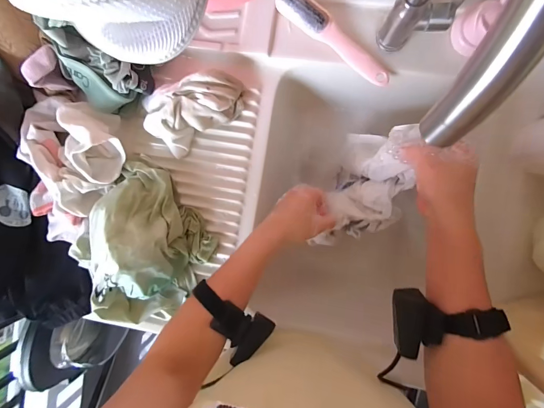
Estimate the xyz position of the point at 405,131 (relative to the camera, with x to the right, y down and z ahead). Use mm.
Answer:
(166, -91, 391)

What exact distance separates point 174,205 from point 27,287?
0.285m

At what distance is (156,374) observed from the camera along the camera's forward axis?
303 millimetres

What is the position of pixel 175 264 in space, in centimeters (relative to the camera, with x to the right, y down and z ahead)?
(-14.1, 8.7, 44.0)

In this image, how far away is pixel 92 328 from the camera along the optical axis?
112.7 cm

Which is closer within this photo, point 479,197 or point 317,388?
point 317,388

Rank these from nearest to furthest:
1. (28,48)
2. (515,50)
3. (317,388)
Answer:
(515,50) → (317,388) → (28,48)

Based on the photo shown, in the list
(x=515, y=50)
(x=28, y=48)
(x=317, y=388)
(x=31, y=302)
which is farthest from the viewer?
(x=31, y=302)

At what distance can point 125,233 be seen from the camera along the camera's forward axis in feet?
1.335

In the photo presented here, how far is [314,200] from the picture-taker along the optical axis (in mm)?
438

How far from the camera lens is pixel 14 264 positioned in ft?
1.573

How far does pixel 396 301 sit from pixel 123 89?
0.430 m

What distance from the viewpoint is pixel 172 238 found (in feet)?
1.396

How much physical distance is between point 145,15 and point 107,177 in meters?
0.317

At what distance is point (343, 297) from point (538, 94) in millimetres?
414

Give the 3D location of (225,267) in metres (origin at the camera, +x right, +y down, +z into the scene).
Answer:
(-0.061, 0.082, 0.396)

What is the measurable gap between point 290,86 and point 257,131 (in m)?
0.149

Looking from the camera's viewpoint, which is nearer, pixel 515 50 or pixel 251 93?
pixel 515 50

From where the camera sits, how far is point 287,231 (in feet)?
1.301

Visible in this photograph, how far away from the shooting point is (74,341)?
3.561 feet

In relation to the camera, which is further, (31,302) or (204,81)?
(31,302)

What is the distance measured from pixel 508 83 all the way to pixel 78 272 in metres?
0.538

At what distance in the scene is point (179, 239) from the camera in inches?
17.47
